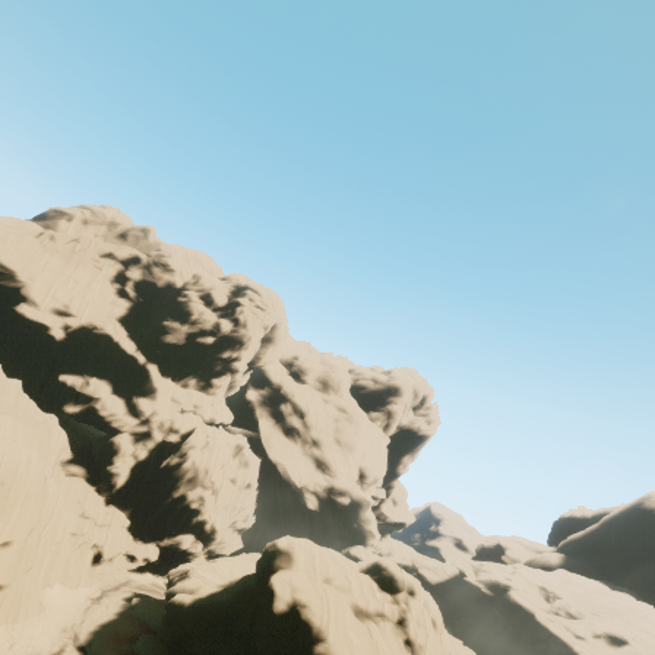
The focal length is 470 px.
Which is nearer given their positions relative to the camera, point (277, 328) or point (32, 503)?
point (32, 503)

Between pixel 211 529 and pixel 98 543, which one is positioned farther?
pixel 211 529

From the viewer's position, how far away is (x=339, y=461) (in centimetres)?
7156

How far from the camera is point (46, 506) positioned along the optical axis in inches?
1189

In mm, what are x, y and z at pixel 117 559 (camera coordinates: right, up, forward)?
(-21033, -23247, 43793)

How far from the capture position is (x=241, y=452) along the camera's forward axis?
58.4 meters

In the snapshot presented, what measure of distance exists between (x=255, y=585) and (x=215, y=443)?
2459 cm

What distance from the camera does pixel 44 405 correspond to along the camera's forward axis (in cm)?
4734

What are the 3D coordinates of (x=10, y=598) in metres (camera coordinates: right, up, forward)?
(-20.43, -17.50, 27.72)

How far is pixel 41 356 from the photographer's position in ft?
161

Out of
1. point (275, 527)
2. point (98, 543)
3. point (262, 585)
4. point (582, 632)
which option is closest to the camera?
point (262, 585)

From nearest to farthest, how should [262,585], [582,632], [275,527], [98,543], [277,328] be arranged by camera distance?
[262,585] → [98,543] → [582,632] → [275,527] → [277,328]

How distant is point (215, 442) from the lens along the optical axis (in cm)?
5170

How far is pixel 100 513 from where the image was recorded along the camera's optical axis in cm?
4249

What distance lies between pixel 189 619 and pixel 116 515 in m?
19.8

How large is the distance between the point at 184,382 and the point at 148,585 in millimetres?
22599

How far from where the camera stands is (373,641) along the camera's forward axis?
26.5 m

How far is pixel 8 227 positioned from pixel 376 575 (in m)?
55.5

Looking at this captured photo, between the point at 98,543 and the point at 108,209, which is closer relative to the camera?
the point at 98,543

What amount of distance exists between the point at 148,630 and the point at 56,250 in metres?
44.2

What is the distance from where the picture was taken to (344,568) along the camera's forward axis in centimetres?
3044

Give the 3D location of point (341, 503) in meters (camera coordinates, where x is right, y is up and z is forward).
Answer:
(1.89, -25.57, 64.97)

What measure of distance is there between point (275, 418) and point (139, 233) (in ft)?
113
